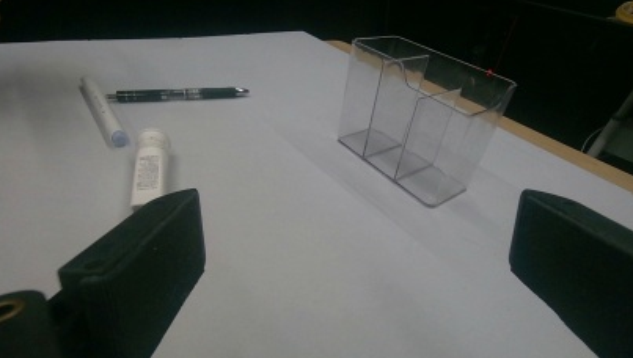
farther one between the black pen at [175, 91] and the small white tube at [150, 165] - the black pen
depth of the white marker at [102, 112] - 319 millimetres
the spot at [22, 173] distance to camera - 252 millimetres
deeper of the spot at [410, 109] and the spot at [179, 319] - the spot at [410, 109]
